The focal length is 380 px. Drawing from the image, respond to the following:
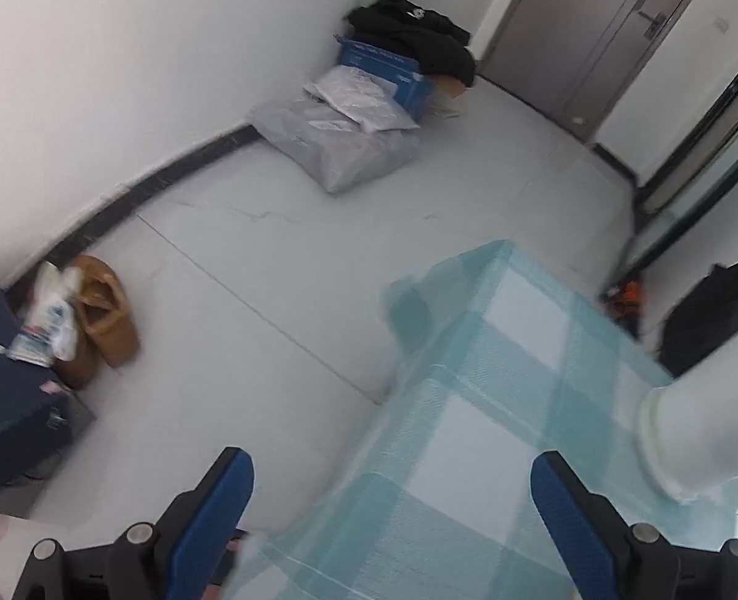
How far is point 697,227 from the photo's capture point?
84.5 cm

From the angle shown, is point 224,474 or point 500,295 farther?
point 500,295

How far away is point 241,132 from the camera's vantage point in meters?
0.93

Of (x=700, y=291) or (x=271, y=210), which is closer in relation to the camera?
(x=700, y=291)

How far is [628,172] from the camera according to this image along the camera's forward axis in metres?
1.87

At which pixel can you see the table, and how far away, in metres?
(482, 429), 0.216 metres

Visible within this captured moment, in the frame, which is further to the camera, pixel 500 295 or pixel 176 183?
pixel 176 183

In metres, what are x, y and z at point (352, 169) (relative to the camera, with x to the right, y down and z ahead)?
(-0.043, -0.325, 0.906)

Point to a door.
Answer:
(624, 16)

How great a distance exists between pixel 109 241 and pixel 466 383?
0.82 m

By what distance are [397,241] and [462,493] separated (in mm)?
769

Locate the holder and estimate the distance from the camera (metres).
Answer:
(710,404), 0.186 metres

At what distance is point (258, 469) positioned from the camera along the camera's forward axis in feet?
1.76

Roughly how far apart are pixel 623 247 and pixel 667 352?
3.374 feet

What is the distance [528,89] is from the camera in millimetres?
1990

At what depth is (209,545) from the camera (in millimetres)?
69

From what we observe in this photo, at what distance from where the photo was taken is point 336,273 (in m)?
0.80

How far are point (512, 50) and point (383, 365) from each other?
2231 millimetres

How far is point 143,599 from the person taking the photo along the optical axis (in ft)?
0.14

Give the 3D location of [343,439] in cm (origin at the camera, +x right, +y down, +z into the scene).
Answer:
(-4.5, 23.1, 60.2)
